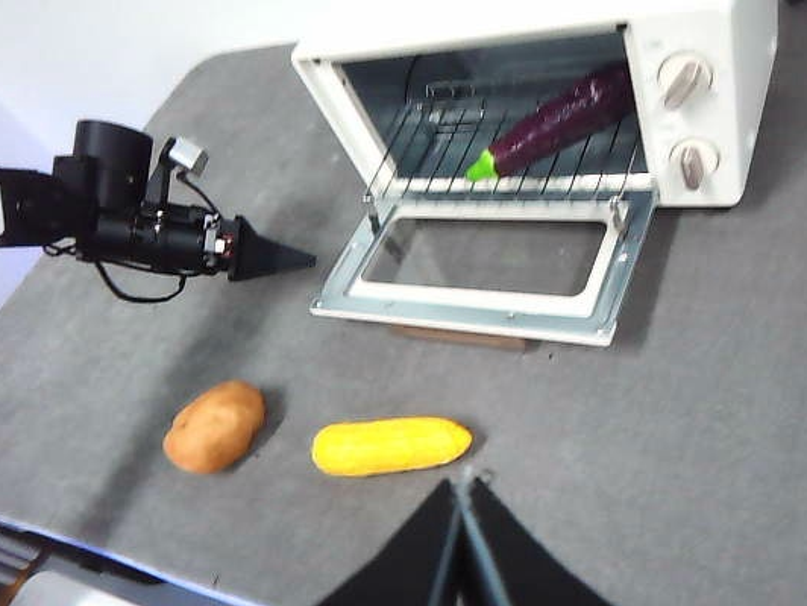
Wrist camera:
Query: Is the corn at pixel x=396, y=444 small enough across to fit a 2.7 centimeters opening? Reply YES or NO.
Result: NO
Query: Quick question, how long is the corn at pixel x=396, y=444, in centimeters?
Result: 13.3 centimeters
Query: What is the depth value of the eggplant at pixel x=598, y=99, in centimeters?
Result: 54.5 centimeters
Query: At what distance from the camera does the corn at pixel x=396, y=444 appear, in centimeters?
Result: 52.8 centimeters
